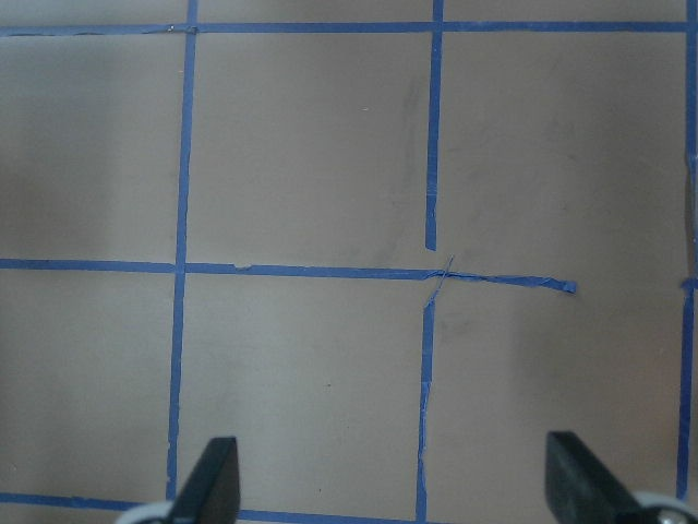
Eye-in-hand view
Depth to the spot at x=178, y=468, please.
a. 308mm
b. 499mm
b
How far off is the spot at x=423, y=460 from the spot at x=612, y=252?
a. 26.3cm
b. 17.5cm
a
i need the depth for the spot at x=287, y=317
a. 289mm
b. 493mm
b
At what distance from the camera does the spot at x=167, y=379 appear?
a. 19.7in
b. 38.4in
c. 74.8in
a
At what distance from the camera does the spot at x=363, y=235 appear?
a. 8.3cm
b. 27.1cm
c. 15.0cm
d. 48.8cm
d
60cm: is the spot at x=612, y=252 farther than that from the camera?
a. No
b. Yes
a
